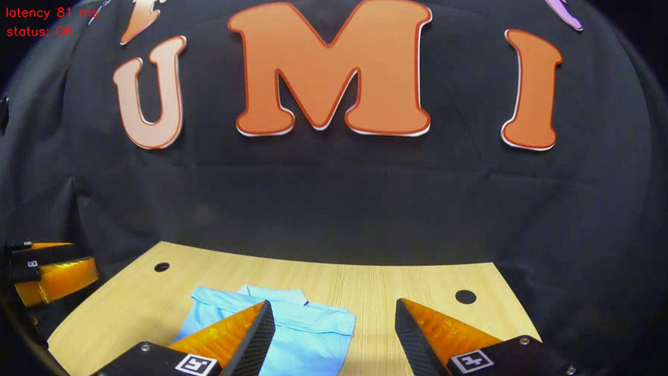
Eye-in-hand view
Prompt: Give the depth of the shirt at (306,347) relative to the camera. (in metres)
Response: 0.324 m

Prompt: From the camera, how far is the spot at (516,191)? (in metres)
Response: 0.414 m

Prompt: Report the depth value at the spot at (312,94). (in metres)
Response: 0.395 m

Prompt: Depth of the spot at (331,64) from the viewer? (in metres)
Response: 0.368 m

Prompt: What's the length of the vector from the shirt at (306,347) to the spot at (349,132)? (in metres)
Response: 0.439 m

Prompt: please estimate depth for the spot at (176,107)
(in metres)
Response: 0.436 m

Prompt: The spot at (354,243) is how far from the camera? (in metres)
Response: 0.555 m

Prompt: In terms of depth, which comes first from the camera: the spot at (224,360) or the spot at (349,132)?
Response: the spot at (224,360)

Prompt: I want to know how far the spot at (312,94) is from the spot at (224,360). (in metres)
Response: 0.424 m

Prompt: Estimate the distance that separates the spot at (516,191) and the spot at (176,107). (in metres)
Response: 0.784 m

